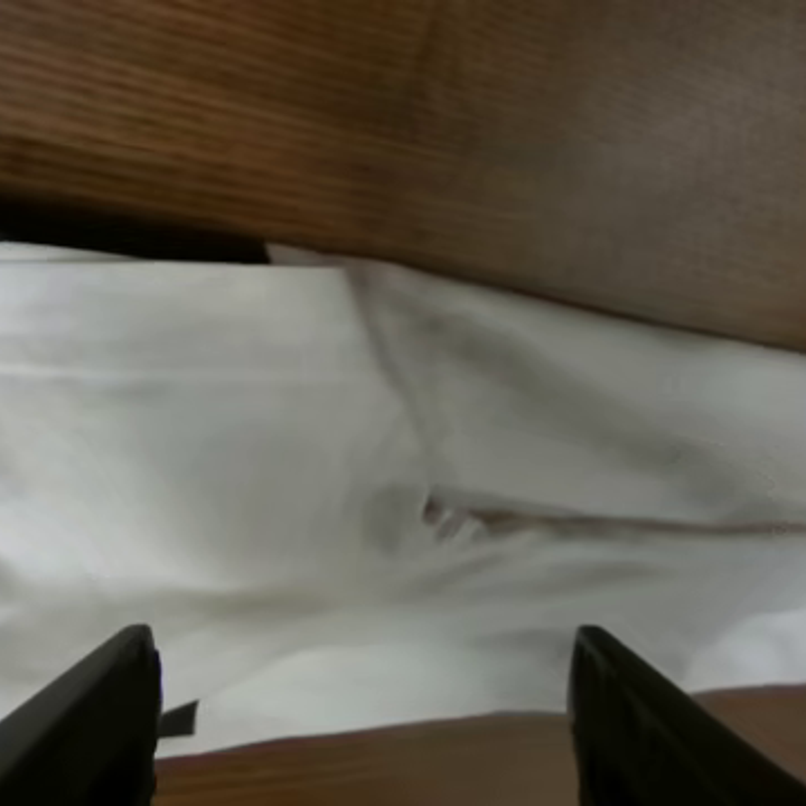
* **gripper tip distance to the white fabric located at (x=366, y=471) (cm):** 11
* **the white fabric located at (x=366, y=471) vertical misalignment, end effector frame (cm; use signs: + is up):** -3
